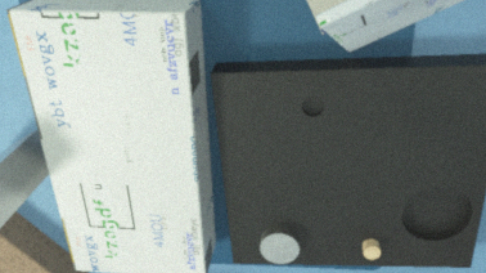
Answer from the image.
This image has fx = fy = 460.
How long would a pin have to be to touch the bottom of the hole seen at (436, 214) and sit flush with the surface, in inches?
Approx. 0.3 inches.
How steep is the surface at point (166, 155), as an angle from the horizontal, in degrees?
Approx. 0 deg.
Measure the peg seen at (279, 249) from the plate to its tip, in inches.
Approx. 0.3 inches.
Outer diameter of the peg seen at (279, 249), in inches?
Approx. 1.0 inches.
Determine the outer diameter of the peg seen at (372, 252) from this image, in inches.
Approx. 0.4 inches.
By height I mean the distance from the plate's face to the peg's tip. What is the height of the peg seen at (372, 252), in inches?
Approx. 0.3 inches.
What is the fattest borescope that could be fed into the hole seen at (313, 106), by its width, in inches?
Approx. 0.5 inches.
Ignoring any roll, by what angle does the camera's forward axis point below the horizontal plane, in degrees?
Approx. 61 deg.
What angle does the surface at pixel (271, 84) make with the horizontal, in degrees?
Approx. 0 deg.
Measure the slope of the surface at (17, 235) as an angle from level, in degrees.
Approx. 90 deg.
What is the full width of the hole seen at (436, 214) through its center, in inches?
Approx. 1.6 inches.
